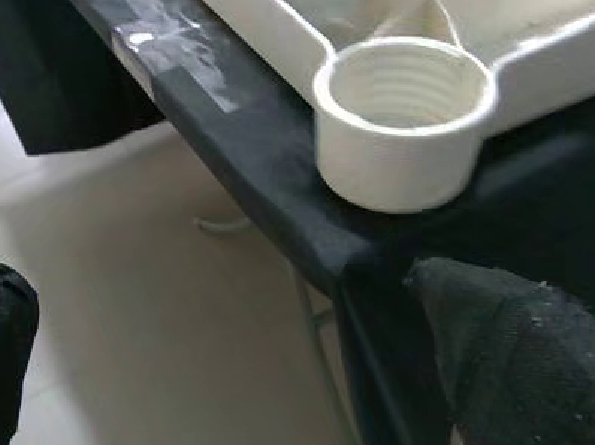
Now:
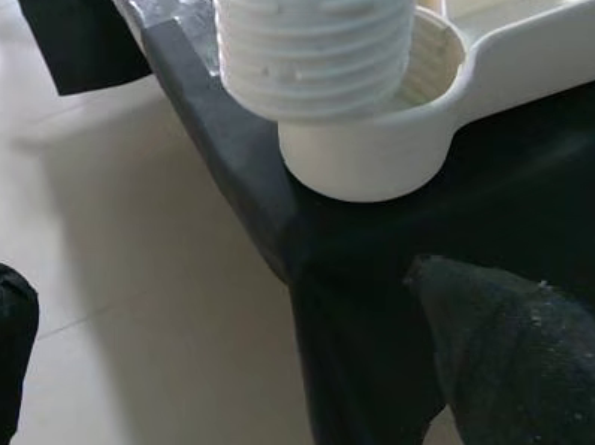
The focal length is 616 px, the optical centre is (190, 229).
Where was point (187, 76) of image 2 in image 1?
[201, 113]
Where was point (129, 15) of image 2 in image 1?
[135, 66]
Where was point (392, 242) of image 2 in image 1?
[416, 243]
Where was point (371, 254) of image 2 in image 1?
[399, 255]
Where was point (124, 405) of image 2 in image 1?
out of view
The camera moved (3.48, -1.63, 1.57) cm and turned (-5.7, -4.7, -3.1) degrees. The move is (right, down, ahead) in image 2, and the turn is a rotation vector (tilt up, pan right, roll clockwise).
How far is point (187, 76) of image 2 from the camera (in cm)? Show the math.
Match in image 1: (201, 113)
Lens distortion: small
Without the rotation = (201, 113) rotated by (5.7, 4.7, 3.1) degrees = (261, 49)
Shift in x = 261 - 187 = 74 px
Pixels from centre = 261 - 190 = 71 px
Depth = (focal length * move right - pixels from centre * move ahead) / shift = (616 * 3.48 - 71 * 1.57) / 74 = (2143.68 - 111.47) / 74 = 2032.21 / 74 = 27.5 cm
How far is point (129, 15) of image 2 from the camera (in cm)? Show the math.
Match in image 1: (135, 66)
Lens distortion: small
Without the rotation = (135, 66) rotated by (5.7, 4.7, 3.1) degrees = (196, -2)
Shift in x = 196 - 129 = 67 px
Pixels from centre = 196 - 190 = 6 px
Depth = (focal length * move right - pixels from centre * move ahead) / shift = (616 * 3.48 - 6 * 1.57) / 67 = (2143.68 - 9.42) / 67 = 2134.26 / 67 = 31.9 cm
